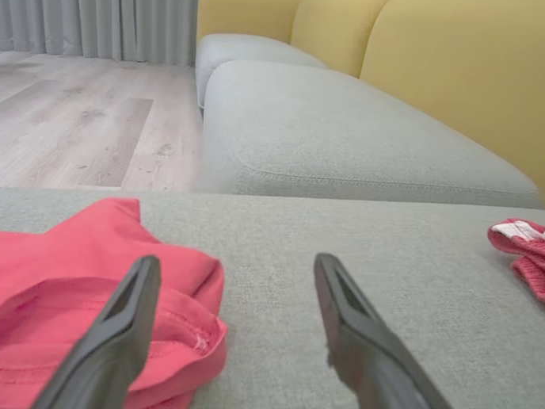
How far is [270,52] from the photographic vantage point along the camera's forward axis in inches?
74.48

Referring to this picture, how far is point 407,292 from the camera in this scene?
0.267 meters

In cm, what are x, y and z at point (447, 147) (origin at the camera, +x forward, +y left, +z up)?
(73.7, -31.4, 10.2)

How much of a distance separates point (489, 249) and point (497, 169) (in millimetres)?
437

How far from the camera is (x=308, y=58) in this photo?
1.891 metres

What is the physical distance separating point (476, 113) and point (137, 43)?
9.925ft

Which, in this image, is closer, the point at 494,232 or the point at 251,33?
the point at 494,232

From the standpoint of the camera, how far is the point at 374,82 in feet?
4.930

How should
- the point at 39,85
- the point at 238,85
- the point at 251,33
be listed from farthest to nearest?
the point at 251,33 > the point at 39,85 > the point at 238,85

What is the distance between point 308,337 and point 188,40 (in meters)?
3.511

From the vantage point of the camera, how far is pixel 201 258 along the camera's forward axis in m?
0.200

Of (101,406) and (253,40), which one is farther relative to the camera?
(253,40)

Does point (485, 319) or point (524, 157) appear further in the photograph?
point (524, 157)

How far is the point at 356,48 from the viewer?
5.466ft

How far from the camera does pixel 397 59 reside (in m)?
1.350

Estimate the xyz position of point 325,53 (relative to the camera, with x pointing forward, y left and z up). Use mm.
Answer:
(1984, -252, 733)

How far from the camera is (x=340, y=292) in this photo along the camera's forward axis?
9.3 centimetres

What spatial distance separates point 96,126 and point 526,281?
171.2cm

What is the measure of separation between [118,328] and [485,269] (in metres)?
0.309

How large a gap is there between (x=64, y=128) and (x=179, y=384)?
5.596 ft

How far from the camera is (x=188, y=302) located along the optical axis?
17.5cm

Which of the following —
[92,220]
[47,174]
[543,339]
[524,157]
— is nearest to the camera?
[92,220]

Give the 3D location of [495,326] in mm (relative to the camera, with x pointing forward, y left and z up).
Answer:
(248, -139, -77)
